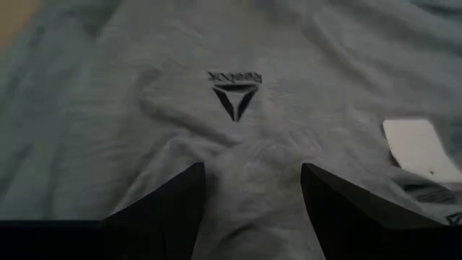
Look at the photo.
**Question:** Splitting the picture with one vertical line so the dark logo located at (234, 92) and the white label located at (422, 147) land on different sides, which side gets the dark logo located at (234, 92): right or left?
**Answer:** Left.

**Question:** If a person has spotted the white label located at (422, 147), is looking rightward in the picture the right advice for finding the dark logo located at (234, 92)?
**Answer:** No.

